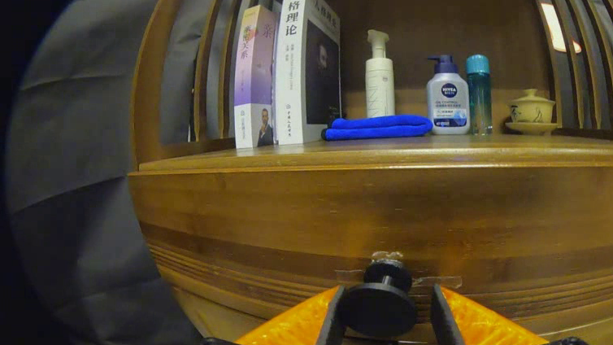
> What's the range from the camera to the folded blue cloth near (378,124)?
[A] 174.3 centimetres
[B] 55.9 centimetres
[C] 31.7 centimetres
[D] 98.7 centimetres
C
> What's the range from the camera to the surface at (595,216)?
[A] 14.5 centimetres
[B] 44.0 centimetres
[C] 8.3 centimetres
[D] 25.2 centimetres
C
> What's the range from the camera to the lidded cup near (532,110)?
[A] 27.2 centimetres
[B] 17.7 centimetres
A
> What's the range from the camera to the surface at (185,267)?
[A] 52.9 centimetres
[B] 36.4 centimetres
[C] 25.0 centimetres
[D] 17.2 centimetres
C
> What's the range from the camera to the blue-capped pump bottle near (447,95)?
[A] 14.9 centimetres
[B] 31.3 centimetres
B
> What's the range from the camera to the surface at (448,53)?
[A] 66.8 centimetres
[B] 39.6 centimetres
B
